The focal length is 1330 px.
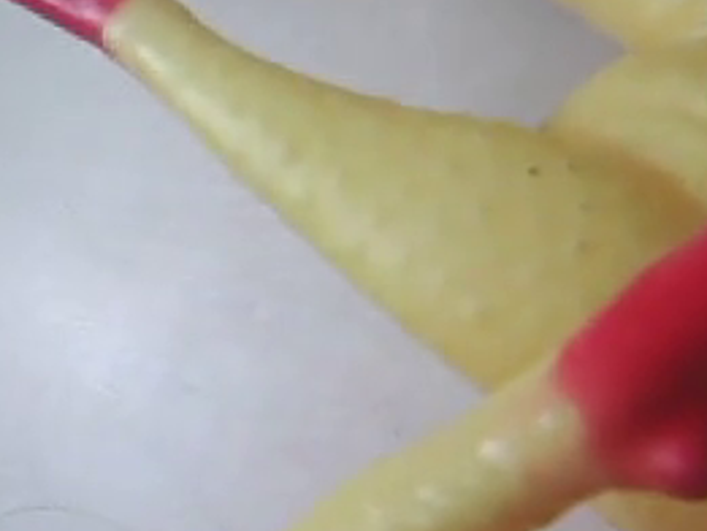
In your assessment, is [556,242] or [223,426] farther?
[223,426]

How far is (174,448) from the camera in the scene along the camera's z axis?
30.8cm

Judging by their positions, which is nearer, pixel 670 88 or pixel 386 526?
pixel 386 526

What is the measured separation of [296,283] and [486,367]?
12.7cm

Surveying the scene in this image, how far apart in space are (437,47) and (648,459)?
17.8cm

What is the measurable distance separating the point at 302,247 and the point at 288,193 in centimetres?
11.5

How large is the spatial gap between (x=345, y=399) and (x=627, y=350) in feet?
0.567

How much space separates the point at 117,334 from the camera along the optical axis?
32.2 cm

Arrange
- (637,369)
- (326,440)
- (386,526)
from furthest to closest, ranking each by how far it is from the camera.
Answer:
(326,440), (386,526), (637,369)

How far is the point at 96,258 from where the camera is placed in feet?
1.079

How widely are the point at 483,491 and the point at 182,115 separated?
8.6 cm

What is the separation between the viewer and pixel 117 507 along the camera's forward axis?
314 mm

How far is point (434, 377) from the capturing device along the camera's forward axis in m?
0.277

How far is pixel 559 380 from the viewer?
0.124 meters

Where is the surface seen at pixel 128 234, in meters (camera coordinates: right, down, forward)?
(-0.055, -0.008, 0.324)

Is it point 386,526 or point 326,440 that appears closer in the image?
point 386,526

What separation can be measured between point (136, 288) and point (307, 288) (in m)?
0.049

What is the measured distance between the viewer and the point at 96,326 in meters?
0.326

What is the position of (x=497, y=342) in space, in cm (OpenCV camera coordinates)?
(1.8, 1.0, 17.1)

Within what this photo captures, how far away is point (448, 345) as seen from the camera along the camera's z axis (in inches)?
6.89

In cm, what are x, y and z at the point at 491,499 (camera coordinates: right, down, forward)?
(1.3, 2.3, 13.2)

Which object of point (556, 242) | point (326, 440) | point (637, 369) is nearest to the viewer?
point (637, 369)

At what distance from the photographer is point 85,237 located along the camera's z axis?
1.087 feet
